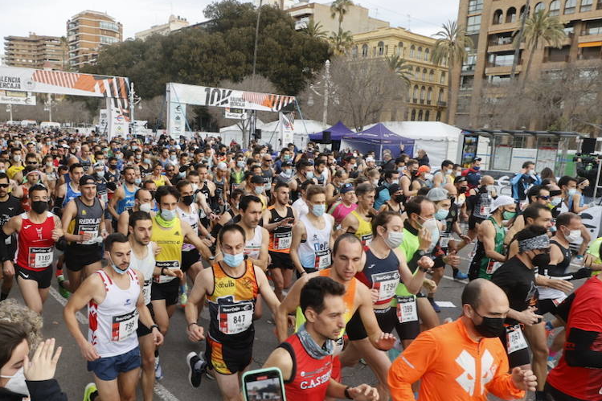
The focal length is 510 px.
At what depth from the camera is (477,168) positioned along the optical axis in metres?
19.2

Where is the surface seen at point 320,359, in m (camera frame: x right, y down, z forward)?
(0.11, 0.98, 3.11)

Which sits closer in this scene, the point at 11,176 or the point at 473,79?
the point at 11,176

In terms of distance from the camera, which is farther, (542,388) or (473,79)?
(473,79)

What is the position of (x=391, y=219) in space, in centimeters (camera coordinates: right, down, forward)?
(86, 20, 510)

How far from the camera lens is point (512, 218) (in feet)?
33.9

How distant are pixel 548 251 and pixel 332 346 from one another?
266 cm

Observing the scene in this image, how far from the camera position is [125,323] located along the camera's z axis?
12.8 feet

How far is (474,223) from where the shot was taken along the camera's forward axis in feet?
33.0

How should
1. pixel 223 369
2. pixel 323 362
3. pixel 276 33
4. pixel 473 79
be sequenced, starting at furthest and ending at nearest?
pixel 473 79
pixel 276 33
pixel 223 369
pixel 323 362

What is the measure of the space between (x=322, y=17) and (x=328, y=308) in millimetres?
78703

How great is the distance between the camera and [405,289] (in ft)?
17.4

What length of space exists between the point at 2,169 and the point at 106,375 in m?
9.64

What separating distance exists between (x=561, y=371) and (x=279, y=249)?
4.27 metres

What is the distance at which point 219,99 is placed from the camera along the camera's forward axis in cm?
2456

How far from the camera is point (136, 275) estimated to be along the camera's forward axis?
415 centimetres

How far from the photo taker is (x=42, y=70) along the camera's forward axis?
18699mm

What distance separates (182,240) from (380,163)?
1599cm

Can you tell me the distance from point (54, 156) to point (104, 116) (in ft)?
39.9

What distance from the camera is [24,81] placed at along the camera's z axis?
19.2 meters

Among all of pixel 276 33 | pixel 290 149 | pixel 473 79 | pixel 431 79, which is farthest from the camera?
pixel 431 79

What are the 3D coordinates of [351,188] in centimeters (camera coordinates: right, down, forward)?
(84, -20, 902)

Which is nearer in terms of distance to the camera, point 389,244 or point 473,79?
point 389,244
